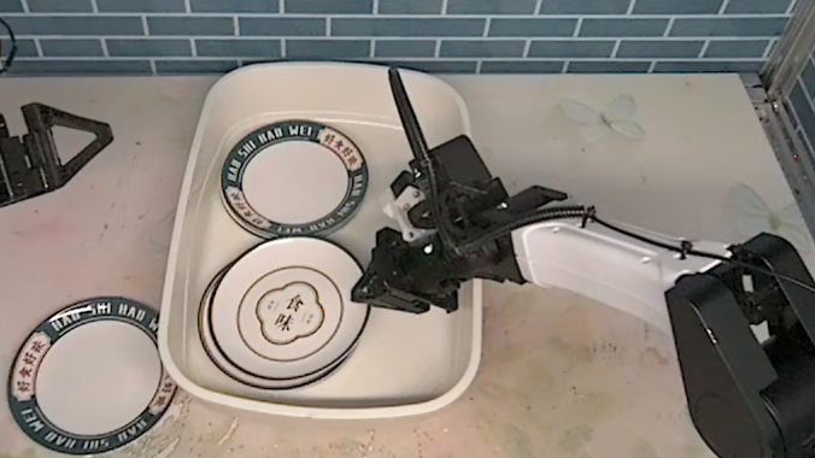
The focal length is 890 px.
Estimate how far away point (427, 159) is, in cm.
80.5
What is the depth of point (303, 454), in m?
0.898
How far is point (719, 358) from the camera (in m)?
0.531
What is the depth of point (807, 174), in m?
1.202
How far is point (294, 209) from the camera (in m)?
1.064
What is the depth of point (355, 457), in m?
0.899
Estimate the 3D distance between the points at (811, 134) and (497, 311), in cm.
55.7
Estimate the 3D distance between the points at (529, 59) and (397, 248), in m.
0.491
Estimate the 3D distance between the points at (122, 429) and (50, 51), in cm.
57.7
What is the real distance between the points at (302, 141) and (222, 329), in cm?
28.4
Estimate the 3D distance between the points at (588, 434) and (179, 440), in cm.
42.2
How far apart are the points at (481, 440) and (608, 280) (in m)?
0.345
